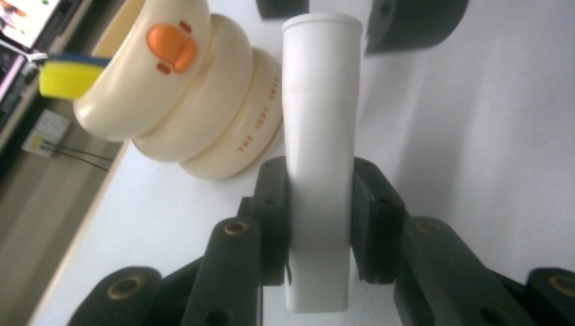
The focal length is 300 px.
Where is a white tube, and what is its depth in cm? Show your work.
Pixel: (322, 35)
Opposite edges: (286, 162), (351, 164)
Size in pixels = √((351 − 286)² + (164 − 162)²) = 65 px
Real size ≈ 1.8 cm
Distance from the camera = focal length × real size / size in pixels = 300 × 1.8 / 65 = 8.3 cm
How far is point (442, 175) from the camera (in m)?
0.120
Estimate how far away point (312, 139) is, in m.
0.080
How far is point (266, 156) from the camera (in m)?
0.195
